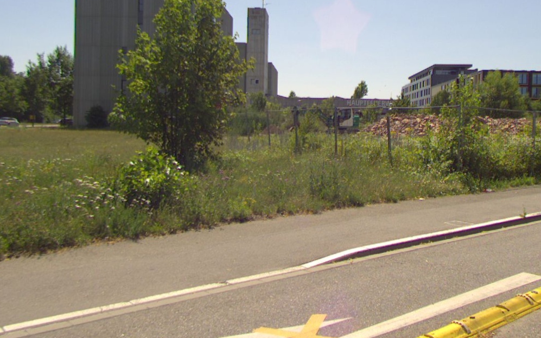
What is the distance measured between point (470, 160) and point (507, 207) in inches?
141

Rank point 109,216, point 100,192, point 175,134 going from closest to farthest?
point 109,216, point 100,192, point 175,134

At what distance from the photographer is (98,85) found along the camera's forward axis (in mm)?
80690

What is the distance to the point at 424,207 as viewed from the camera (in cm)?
970

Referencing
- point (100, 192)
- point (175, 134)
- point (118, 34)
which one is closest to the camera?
point (100, 192)

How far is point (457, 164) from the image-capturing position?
1306 centimetres

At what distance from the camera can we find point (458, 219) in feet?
28.1

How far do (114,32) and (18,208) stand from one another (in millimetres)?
77738

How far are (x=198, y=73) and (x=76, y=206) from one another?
377 inches

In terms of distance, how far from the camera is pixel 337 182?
395 inches

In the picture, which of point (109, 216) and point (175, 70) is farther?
point (175, 70)

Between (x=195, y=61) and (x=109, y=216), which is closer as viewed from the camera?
(x=109, y=216)

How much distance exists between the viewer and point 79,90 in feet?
266

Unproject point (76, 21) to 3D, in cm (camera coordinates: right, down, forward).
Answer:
(-2866, -2099, 8012)

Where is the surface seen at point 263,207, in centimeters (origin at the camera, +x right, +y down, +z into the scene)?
(-10, 59, 875)

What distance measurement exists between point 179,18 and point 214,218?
8.54 m

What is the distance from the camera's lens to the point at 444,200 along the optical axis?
1064cm

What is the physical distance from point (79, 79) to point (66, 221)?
3127 inches

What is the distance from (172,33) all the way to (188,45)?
94cm

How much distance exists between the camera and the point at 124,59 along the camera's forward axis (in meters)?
16.0

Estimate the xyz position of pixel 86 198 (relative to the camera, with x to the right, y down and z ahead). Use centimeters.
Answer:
(-257, 38, 773)

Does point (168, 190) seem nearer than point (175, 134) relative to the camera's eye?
Yes

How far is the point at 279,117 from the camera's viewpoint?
6628 centimetres
